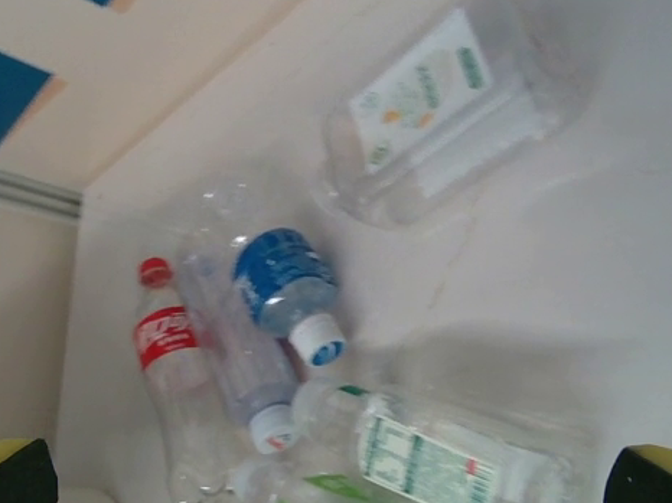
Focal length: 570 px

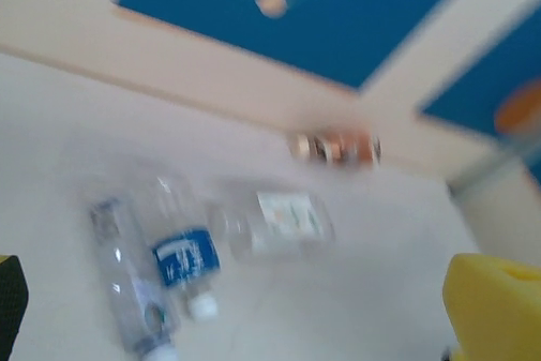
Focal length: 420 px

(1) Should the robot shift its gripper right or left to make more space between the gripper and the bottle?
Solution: right
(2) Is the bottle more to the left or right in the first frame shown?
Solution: right
